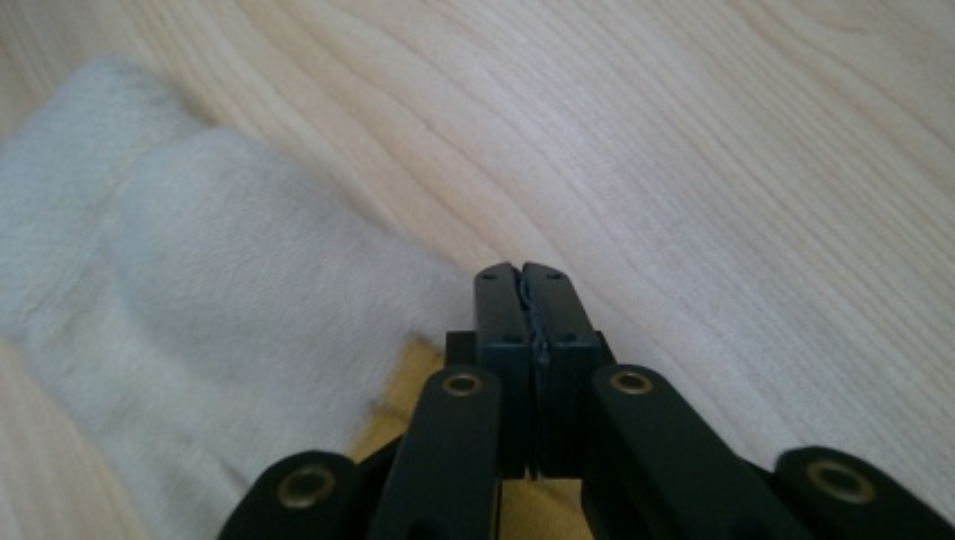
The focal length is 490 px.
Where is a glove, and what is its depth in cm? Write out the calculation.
Pixel: (217, 309)
Edges: (67, 408), (301, 170)
Size in the image = sqrt((301 - 67)^2 + (408 - 170)^2) = 334 px
Real size ≈ 9.0 cm
Depth = focal length * real size / size in the image = 490 * 9.0 / 334 = 13.2 cm
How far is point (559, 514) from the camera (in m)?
0.097
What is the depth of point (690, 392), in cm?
12.5
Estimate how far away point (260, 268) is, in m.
0.127
